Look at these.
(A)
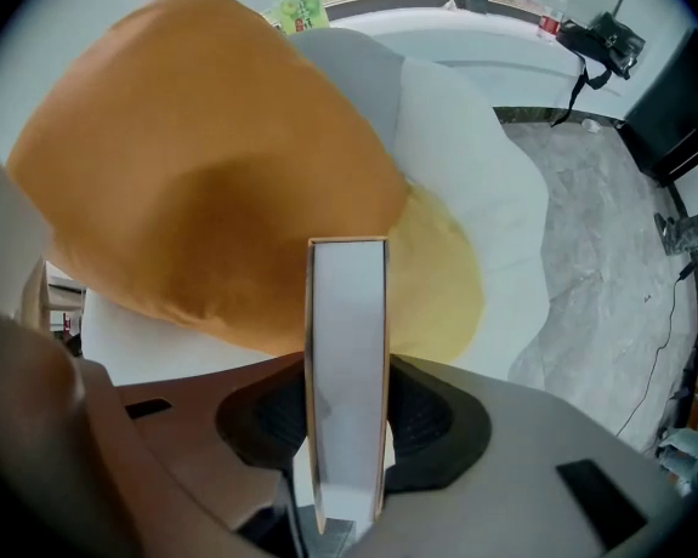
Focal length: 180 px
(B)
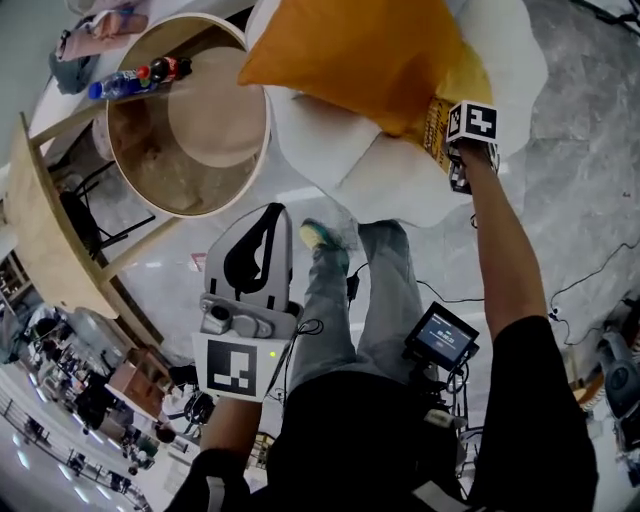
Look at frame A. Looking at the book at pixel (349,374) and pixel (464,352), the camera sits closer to the book at pixel (349,374).
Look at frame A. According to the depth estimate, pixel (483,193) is 257 millimeters from the camera.
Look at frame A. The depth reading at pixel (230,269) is 152 millimeters.
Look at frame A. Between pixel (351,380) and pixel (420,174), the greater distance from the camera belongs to pixel (420,174).
